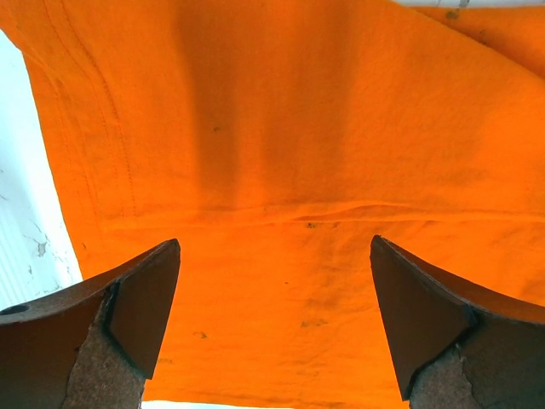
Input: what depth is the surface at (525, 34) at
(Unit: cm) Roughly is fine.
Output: Approx. 15 centimeters.
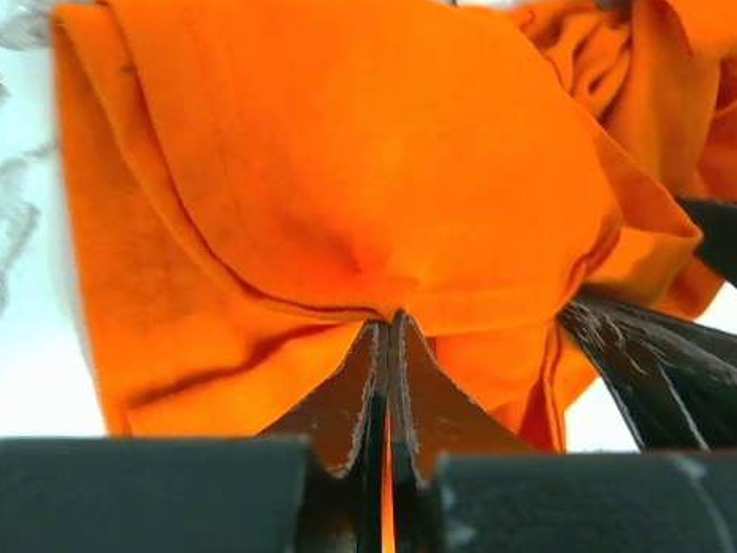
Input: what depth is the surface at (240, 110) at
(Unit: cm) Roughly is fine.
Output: Approx. 15 centimeters.
